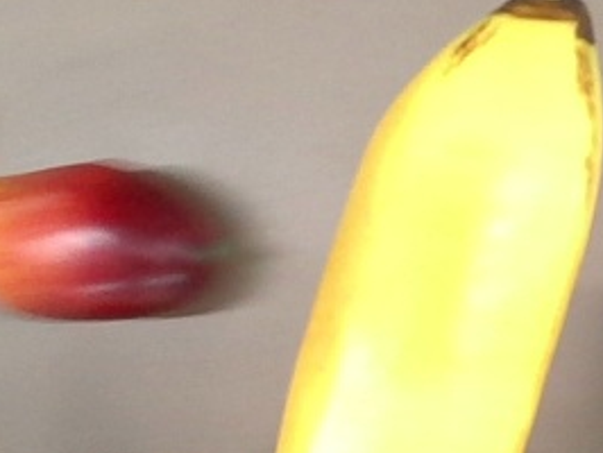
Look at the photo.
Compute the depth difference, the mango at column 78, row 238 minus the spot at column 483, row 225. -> Close to 9.4in.
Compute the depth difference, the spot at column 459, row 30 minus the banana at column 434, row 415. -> Close to 10.0in.
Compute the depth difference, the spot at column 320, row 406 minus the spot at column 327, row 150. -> Close to -10.4in.
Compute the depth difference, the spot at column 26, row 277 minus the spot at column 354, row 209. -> Close to 9.3in.
